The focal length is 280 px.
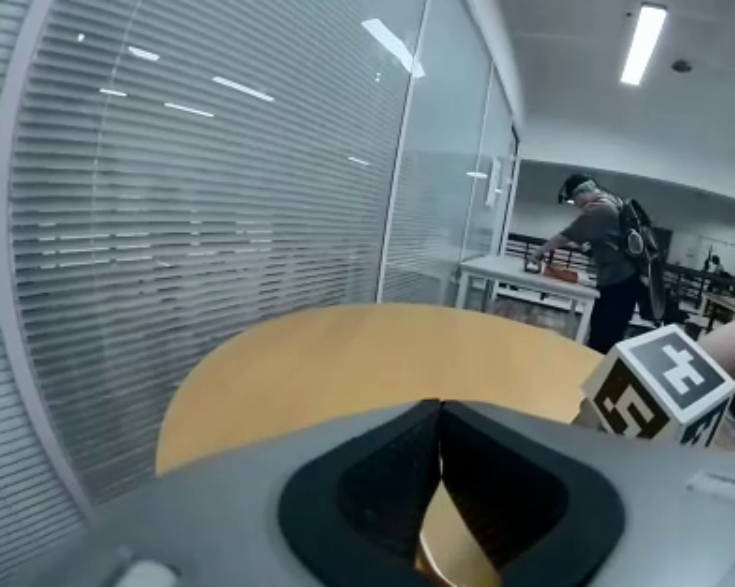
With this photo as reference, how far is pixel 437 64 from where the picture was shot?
3.697 ft

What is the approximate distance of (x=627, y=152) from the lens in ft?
8.330

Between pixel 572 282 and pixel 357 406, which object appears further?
pixel 572 282

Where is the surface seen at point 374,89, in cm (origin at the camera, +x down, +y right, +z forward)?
(-72.6, -0.8, 87.1)

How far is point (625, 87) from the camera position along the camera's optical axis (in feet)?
7.282

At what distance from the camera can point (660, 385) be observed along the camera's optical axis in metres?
0.105

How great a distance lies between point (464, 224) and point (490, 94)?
1.176 meters

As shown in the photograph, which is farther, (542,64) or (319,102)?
(542,64)

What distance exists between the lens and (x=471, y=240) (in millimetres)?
2309

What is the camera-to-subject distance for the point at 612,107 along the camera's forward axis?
2.448m

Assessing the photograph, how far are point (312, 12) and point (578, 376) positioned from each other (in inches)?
47.06

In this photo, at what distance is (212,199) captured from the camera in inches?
24.11

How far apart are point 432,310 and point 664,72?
4.692m

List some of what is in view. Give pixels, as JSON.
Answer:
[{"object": "person", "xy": [600, 248]}]

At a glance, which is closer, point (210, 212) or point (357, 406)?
point (357, 406)

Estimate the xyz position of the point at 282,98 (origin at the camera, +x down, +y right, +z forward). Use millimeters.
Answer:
(-491, -244, 644)

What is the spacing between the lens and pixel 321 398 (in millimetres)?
487

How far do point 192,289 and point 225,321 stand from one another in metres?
0.128
